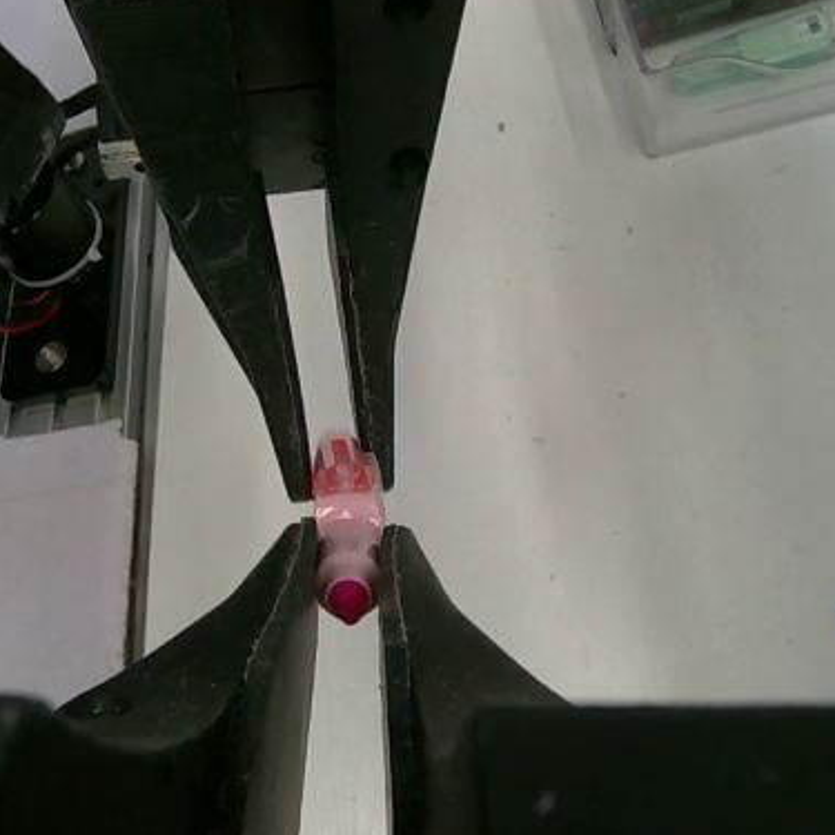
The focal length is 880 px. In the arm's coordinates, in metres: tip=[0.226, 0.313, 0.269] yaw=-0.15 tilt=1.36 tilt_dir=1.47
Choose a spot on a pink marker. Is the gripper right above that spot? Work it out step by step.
Pink marker: pixel (348, 488)
Spot straight below the gripper: (353, 544)
Error right in the image ≈ -0.003 m
Error up in the image ≈ 0.013 m
Image right, in the arm's axes = (cos(yaw), sin(yaw)) = (cos(-0.15), sin(-0.15)) = (0.989, -0.149)
Image up, in the arm's axes = (-sin(yaw), cos(yaw)) = (0.149, 0.989)
Move = error right * image right + error up * image up = -0.003 * (0.989, -0.149) + 0.013 * (0.149, 0.989) = (-0.001, 0.013) m
Target = tip + move = (0.226, 0.313) + (-0.001, 0.013) = (0.225, 0.326) m
Distance to move = sqrt((-0.001)^2 + 0.013^2) = 0.013 m
Lined up (within 0.02 m)? 0.013 < 0.02, so yes
